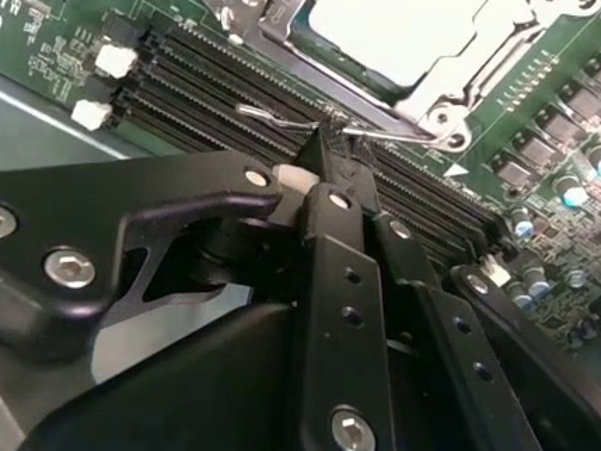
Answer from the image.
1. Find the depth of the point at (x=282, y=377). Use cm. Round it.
It's roughly 8 centimetres from the lens.
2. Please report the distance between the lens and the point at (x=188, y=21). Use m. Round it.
I'd estimate 0.16 metres.
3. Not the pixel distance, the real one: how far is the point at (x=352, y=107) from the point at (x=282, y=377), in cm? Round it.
It's about 12 centimetres.
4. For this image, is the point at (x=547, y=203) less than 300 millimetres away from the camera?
yes
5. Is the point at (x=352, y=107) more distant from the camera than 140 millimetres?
yes
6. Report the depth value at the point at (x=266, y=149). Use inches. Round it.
About 7 inches.
